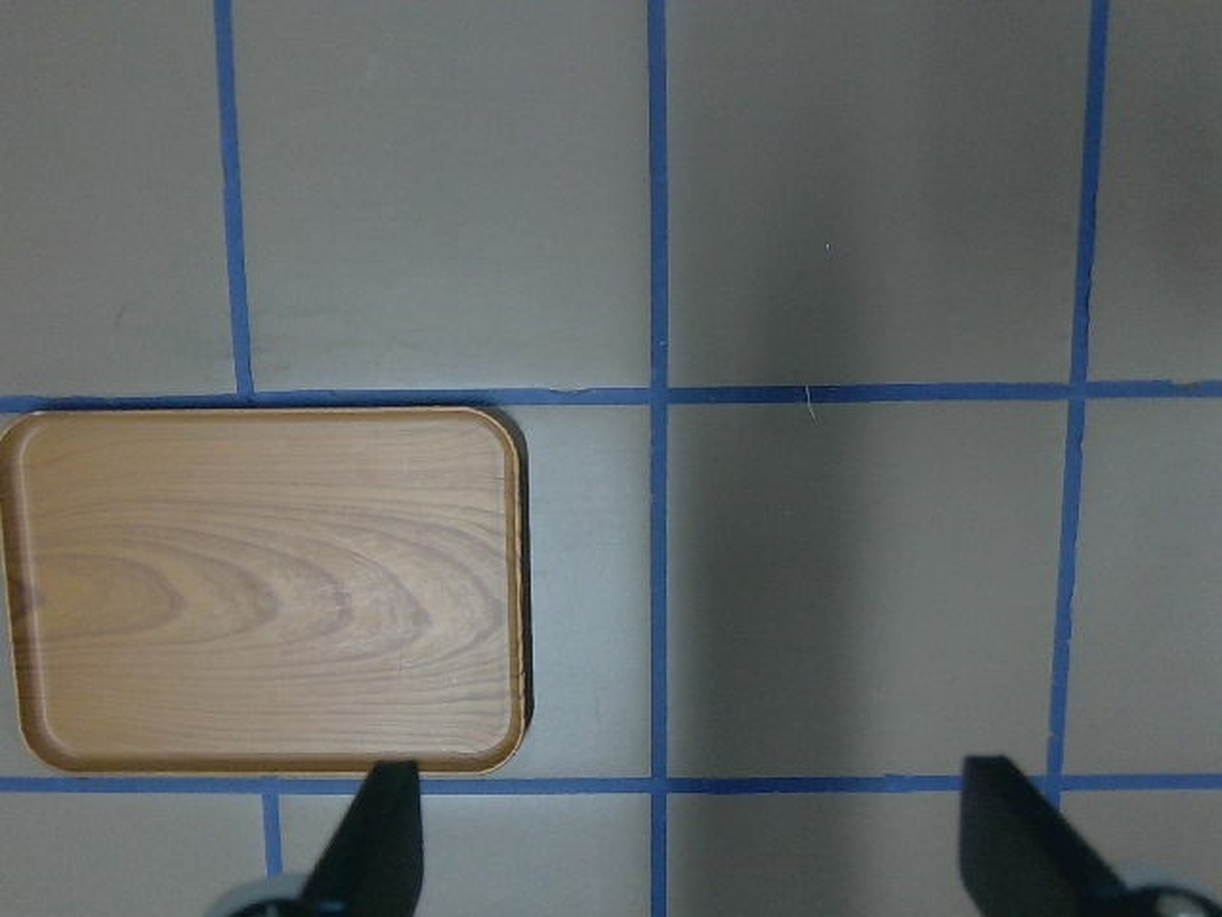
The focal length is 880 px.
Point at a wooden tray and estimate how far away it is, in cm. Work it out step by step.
Pixel: (252, 591)
Opposite edges: (263, 411), (263, 770)
Size in pixels = 770 − 411 = 359 px
Physical size ≈ 22.4 cm
Distance = focal length × physical size ÷ size in pixels = 880 × 22.4 ÷ 359 = 54.9 cm
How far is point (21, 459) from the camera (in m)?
0.52
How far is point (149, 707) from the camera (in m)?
0.54
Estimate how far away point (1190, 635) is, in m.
0.53
